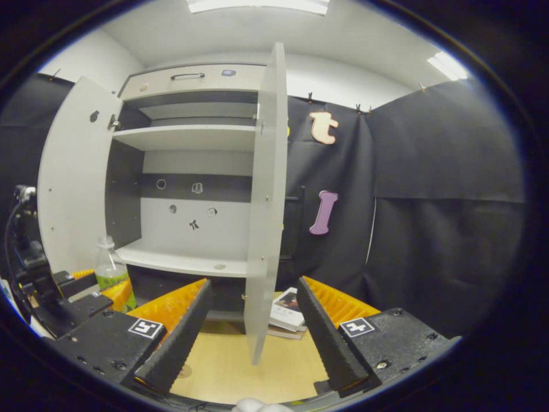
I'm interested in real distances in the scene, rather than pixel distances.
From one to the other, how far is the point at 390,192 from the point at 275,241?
1000 millimetres

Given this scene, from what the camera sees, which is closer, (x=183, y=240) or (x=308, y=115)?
(x=183, y=240)

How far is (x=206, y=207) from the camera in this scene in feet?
2.231

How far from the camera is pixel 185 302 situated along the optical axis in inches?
3.68

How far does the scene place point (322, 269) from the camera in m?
1.096

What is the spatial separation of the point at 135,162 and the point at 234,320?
779mm

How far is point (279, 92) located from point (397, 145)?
3.243ft

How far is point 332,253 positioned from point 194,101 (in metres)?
1.150

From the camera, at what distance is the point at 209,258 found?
55.8 cm

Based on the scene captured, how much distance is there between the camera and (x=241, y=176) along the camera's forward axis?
69.1 cm

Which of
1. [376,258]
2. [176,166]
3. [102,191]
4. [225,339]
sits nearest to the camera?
[102,191]

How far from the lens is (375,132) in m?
0.999

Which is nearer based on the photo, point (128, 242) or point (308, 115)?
point (128, 242)

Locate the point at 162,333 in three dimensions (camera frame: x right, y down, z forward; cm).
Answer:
(-4.9, 6.8, 5.2)

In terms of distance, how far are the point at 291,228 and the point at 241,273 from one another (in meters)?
0.580

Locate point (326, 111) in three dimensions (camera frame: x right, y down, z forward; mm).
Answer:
(362, -690, 1018)

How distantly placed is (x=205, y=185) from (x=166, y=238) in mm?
309

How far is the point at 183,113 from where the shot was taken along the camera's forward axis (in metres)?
0.587

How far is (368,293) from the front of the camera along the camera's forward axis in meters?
1.019

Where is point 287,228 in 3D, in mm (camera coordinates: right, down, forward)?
(77, 142, 1017)

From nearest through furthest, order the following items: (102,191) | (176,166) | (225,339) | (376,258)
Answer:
(102,191) < (225,339) < (176,166) < (376,258)

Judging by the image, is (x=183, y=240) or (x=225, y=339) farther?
(x=183, y=240)

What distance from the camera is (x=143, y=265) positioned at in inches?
16.40
